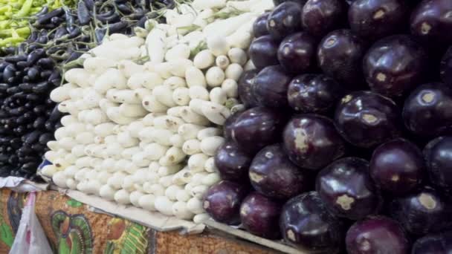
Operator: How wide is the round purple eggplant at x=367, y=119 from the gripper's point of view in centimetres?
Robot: 11.0 cm
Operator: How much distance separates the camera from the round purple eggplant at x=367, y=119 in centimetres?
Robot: 110.3 cm
